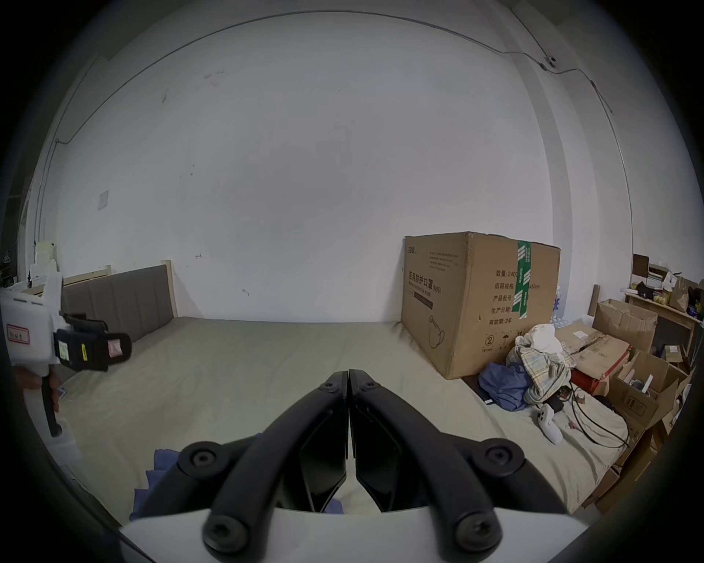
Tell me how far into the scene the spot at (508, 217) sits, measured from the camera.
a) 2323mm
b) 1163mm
b
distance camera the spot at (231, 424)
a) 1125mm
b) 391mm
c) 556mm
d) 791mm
b
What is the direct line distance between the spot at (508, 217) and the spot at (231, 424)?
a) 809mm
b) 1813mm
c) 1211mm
b
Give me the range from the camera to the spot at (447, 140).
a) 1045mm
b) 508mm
a
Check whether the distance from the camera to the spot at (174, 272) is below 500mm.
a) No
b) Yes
a
